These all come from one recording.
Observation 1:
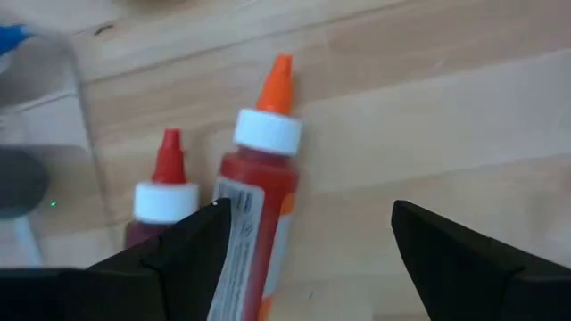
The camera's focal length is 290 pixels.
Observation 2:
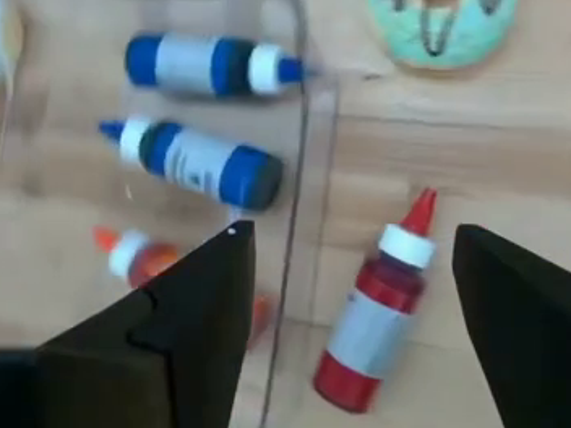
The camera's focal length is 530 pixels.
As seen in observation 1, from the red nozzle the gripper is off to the right.
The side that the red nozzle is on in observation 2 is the right.
